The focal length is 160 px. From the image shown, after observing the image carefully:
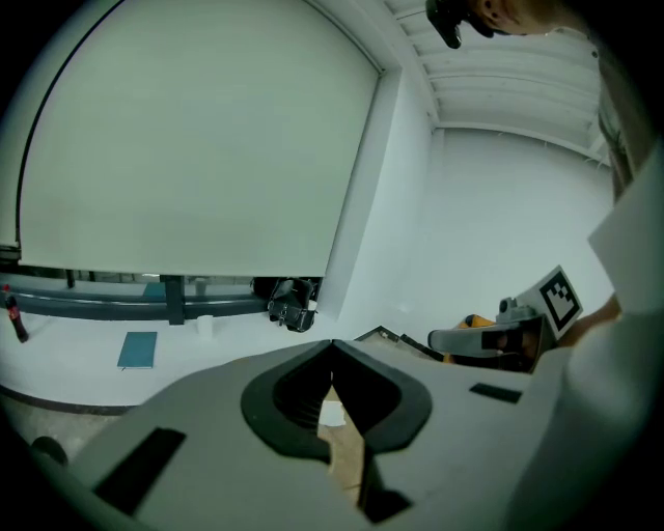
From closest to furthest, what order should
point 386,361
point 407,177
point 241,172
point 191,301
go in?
point 386,361, point 241,172, point 191,301, point 407,177

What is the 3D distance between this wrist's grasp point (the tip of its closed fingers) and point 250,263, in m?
0.738

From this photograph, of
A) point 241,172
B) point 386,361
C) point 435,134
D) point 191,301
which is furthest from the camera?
point 435,134

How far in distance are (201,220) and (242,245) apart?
20.8cm

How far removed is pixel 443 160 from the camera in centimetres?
137.7

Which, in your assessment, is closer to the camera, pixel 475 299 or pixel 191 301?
pixel 191 301

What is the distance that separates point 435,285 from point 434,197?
3.194ft

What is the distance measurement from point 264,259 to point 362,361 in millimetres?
782

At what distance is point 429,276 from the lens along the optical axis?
1.527 metres

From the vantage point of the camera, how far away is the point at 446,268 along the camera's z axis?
141.1 centimetres

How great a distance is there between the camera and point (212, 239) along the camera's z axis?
566 millimetres

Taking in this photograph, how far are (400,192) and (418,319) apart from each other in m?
1.352

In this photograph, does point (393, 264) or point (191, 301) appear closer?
point (191, 301)

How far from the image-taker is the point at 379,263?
1.218m

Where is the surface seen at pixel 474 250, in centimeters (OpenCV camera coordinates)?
(142.2, -14.4, 122.8)

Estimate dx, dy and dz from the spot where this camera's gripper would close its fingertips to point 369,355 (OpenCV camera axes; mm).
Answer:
(15, 1, -25)

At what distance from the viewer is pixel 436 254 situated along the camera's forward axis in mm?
1481

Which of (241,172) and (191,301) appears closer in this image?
(241,172)

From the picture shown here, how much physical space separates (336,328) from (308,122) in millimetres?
1302

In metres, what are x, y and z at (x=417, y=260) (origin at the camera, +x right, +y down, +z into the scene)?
(0.961, -0.046, 1.608)

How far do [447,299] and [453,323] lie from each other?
0.264m

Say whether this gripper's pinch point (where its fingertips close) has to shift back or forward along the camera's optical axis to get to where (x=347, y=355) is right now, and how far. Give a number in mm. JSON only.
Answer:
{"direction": "back", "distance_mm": 20}

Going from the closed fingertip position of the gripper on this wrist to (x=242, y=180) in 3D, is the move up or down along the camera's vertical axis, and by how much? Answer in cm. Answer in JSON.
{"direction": "up", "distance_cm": 41.5}

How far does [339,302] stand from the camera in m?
1.065

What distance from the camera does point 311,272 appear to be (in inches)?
40.33

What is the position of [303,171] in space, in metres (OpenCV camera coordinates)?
(-0.146, -0.498, 0.755)

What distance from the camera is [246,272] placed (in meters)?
0.720
